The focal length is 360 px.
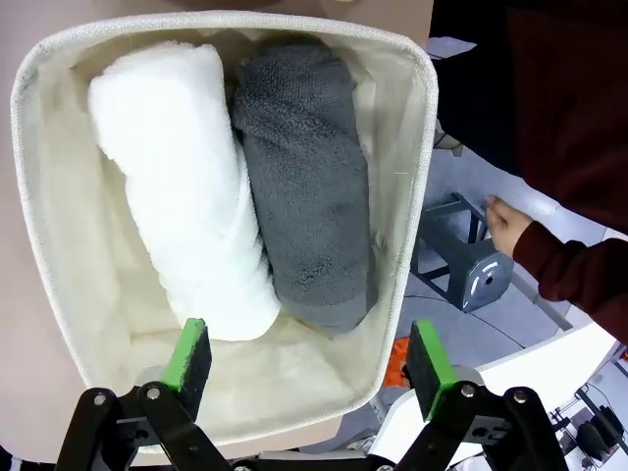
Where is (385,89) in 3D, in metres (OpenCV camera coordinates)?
(0.047, -0.101, 0.219)

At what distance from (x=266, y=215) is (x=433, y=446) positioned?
0.543ft

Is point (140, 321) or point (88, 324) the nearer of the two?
point (88, 324)

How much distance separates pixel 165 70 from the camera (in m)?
0.154

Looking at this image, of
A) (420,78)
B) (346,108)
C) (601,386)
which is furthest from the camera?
(601,386)

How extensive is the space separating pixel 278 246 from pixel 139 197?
9.1 cm

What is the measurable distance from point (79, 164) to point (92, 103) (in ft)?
0.167

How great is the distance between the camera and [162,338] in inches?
12.27

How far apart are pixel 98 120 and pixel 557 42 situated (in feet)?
1.374

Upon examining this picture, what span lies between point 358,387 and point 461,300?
105.6 centimetres

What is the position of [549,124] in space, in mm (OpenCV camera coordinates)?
(259, -131, 320)

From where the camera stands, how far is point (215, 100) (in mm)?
173

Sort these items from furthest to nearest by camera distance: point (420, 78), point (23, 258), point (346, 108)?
point (23, 258), point (346, 108), point (420, 78)

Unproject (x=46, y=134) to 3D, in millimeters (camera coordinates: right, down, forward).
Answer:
(-140, -56, 143)

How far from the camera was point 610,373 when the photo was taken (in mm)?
2971

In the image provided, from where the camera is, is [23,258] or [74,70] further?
[23,258]

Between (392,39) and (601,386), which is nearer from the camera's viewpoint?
(392,39)

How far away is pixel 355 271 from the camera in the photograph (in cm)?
24.3

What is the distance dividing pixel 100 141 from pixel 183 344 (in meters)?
0.133

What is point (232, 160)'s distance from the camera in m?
0.191

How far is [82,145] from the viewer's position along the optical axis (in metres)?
0.192

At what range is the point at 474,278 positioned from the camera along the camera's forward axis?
1168mm

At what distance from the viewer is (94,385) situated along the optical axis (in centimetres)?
18.9
